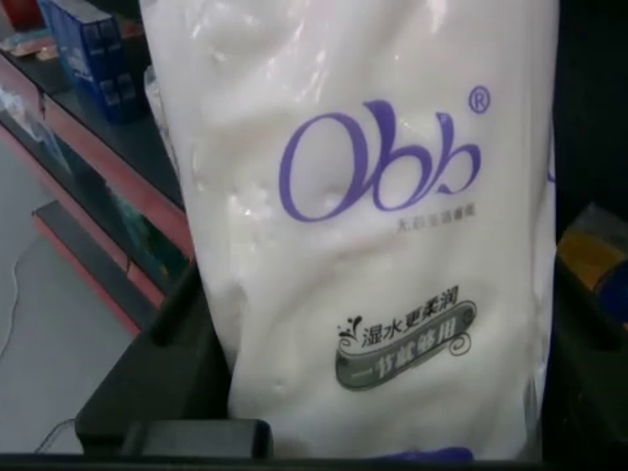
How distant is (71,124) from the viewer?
2.177 ft

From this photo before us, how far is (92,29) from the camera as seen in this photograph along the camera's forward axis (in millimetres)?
545

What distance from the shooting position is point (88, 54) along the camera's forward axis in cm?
56.0

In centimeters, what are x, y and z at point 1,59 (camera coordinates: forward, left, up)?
(75.5, 52.8, 29.8)

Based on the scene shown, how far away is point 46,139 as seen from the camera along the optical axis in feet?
3.539

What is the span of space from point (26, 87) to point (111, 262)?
69.1 centimetres

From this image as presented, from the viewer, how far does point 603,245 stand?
0.903ft

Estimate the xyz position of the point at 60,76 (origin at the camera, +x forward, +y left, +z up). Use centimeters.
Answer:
(71.1, 40.7, 25.6)

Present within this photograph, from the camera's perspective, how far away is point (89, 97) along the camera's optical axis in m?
0.647

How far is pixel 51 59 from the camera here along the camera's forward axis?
0.736 m

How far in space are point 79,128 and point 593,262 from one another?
26.58 inches

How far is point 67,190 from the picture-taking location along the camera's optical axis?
105.7 cm

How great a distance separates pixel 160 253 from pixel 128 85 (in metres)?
0.400

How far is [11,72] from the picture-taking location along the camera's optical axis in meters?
0.744

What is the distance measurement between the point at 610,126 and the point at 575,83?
5.3 cm

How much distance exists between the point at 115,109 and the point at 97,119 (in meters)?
0.051

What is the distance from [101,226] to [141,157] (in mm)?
480

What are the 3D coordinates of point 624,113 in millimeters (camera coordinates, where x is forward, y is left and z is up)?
(385, -285, 113)
